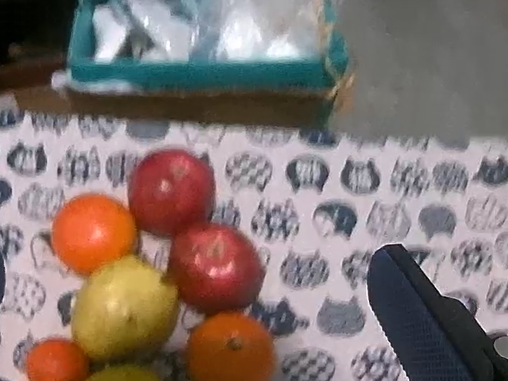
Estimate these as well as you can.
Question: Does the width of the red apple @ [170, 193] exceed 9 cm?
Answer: nope

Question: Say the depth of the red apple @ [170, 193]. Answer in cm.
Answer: Looks like 34.0 cm.

